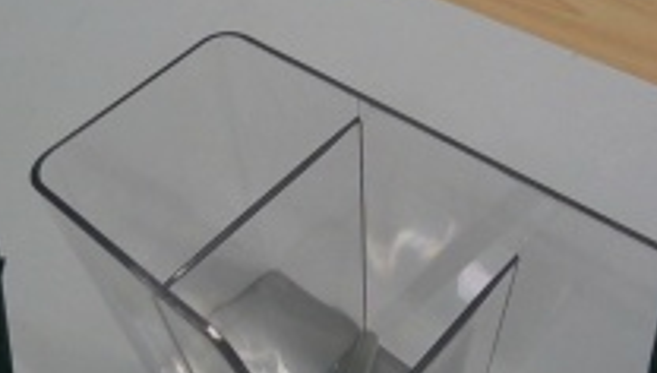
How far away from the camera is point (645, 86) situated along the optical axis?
0.959 feet

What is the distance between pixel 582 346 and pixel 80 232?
0.358ft

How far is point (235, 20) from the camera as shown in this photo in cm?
34.2

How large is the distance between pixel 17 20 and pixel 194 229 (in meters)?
0.24

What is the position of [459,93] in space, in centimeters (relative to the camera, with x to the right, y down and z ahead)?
(5.4, -3.9, 29.9)

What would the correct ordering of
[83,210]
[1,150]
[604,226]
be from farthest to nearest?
1. [1,150]
2. [83,210]
3. [604,226]

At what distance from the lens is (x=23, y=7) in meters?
0.36

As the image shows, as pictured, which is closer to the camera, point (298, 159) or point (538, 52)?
point (298, 159)

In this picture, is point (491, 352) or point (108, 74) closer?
point (491, 352)

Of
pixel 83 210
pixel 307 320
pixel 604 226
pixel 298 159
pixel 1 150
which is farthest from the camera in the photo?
pixel 1 150

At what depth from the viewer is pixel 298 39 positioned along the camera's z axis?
12.96 inches

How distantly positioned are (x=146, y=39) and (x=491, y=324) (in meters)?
0.24

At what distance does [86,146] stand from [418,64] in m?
0.19

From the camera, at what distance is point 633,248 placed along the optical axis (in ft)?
0.41

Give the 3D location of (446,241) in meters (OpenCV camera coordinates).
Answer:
(0.027, 0.013, 0.161)

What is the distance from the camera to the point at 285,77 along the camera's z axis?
0.526ft

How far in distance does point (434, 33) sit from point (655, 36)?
10.7 cm

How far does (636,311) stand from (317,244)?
0.226 ft

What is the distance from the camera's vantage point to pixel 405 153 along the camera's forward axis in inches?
5.87

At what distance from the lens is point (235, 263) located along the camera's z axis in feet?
0.46

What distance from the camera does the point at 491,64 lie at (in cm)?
30.9

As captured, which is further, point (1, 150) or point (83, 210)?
point (1, 150)

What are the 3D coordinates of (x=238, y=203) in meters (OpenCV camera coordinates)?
(-0.026, 0.005, 0.193)
